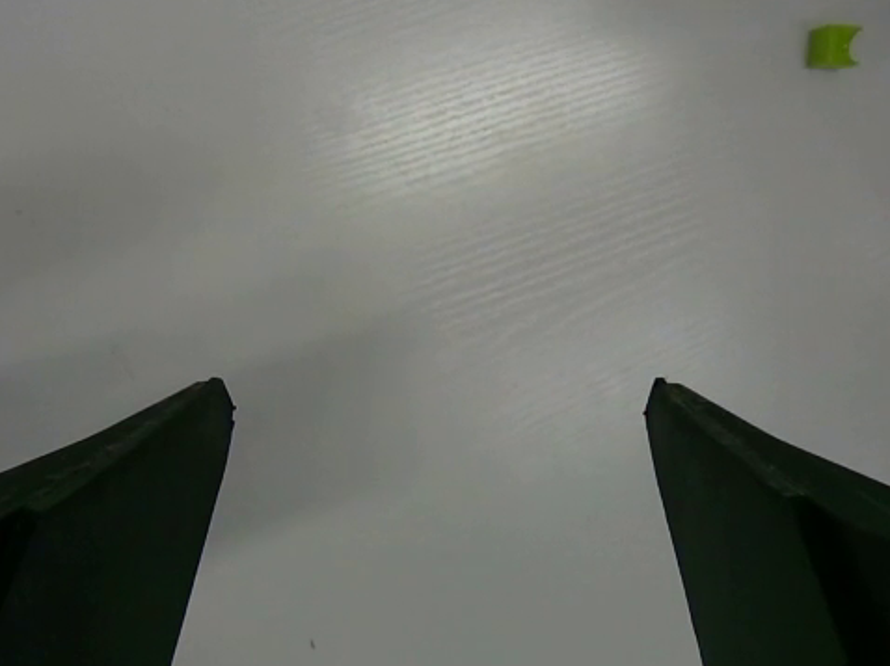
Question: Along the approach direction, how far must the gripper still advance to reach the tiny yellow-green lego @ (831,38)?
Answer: 7.7in more.

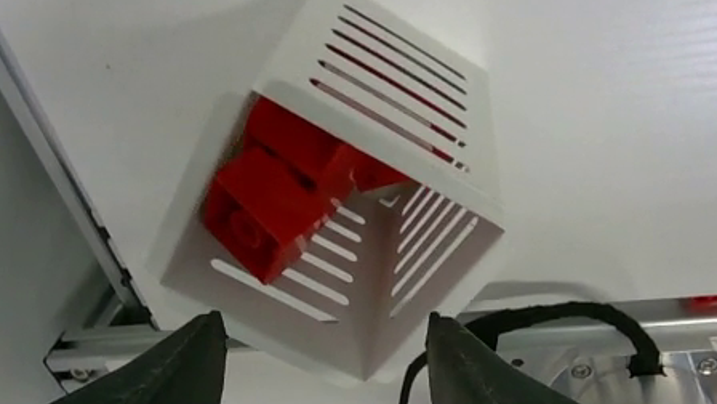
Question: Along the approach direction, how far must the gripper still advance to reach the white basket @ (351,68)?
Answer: 3.0in more.

